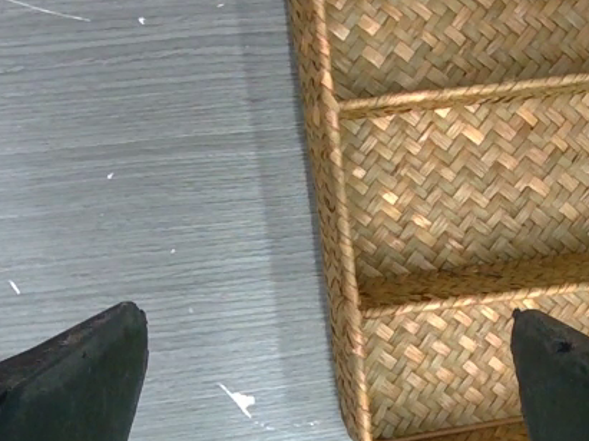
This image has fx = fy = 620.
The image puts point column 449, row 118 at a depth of 30.2 centimetres.
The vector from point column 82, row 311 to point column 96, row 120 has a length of 9.1 centimetres.
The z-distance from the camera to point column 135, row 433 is 31.1 centimetres.
